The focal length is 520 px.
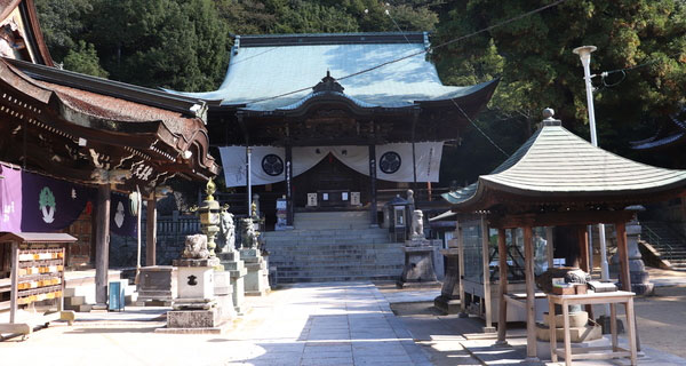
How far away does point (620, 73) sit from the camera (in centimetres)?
1516

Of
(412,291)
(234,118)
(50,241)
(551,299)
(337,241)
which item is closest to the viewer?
(551,299)

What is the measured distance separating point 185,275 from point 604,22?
42.1 ft

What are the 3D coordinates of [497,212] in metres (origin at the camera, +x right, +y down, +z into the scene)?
(2.07, 0.39, 6.93)

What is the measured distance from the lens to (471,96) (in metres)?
21.6

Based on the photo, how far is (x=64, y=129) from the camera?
27.7 feet

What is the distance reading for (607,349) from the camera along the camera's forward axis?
19.2ft

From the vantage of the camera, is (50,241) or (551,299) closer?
(551,299)

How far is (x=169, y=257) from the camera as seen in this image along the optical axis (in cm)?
1906

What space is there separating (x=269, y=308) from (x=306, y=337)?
3615mm

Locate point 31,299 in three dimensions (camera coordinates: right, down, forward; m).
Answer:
(-4.49, 1.67, 7.48)

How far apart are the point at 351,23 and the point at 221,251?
33.4 m

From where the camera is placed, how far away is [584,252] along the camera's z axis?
7.38 meters

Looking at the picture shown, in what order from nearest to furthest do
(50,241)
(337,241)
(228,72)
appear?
(50,241) < (337,241) < (228,72)

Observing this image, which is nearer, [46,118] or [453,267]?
[46,118]

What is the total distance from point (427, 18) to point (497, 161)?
631 inches

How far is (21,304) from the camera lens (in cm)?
777

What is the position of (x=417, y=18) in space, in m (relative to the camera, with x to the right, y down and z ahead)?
(5.90, -12.94, 40.97)

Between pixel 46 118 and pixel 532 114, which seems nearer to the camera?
pixel 46 118

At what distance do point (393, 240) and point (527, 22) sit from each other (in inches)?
348

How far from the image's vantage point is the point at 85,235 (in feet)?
52.8

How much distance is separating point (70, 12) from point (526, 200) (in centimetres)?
3345

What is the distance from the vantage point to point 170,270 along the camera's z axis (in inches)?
460
